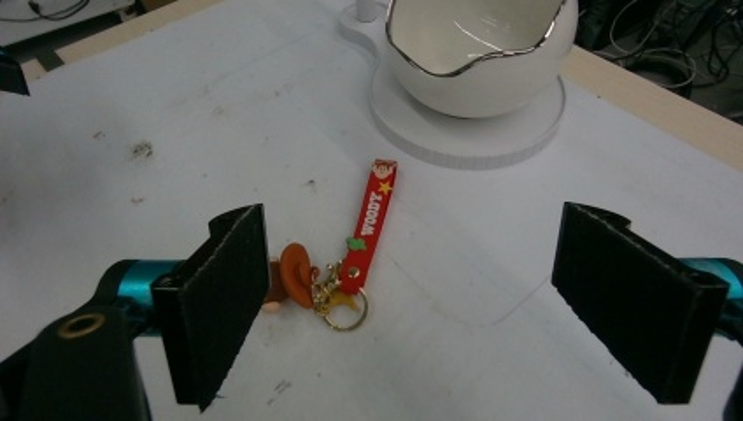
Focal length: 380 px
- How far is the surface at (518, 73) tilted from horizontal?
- 90 deg.
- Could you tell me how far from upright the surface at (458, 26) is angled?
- 27 deg.
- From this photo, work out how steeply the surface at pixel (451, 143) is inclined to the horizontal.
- 9 deg.
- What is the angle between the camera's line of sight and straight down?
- 34 deg.
